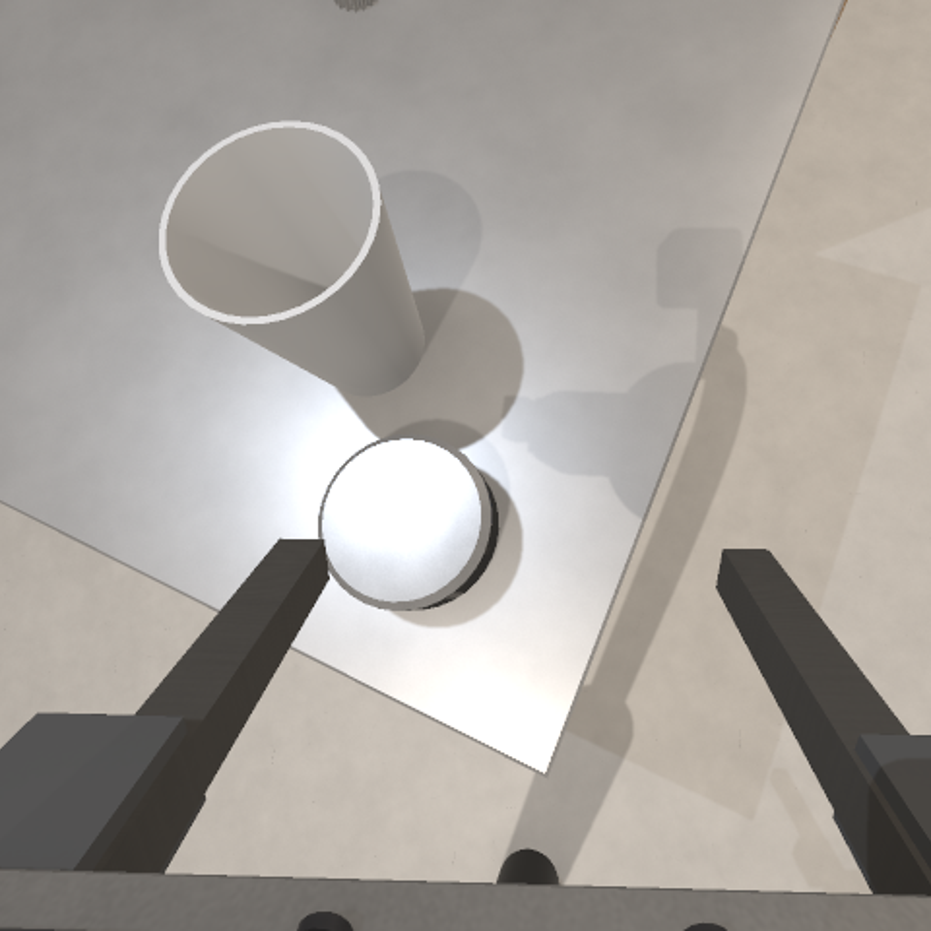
Question: For alignment with the cup, how should the TCP move sideways and vertically in the tool frame?
Options: left: 118 millimetres / up: 65 millimetres | right: 118 millimetres / up: 65 millimetres | right: 118 millimetres / down: 65 millimetres | left: 118 millimetres / down: 65 millimetres
Answer: left: 118 millimetres / up: 65 millimetres

Question: What translation, sideways and vertical only, points the jaws at the surface at (695, 334)?
Options: left: 92 millimetres / down: 20 millimetres | right: 92 millimetres / up: 20 millimetres | left: 92 millimetres / up: 20 millimetres | right: 92 millimetres / down: 20 millimetres
Answer: right: 92 millimetres / up: 20 millimetres

Question: Ignoring left-right and up-down, how far ahead of the fingers along the gripper's pointing direction is the cup?
Options: 331 millimetres | 186 millimetres | 105 millimetres
Answer: 186 millimetres

